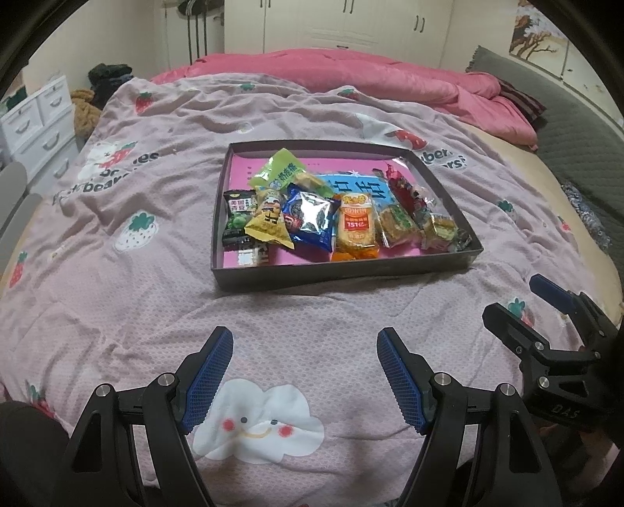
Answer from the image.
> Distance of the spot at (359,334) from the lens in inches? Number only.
7.9
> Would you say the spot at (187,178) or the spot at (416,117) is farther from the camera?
spot at (416,117)
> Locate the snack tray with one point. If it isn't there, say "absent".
(343,278)
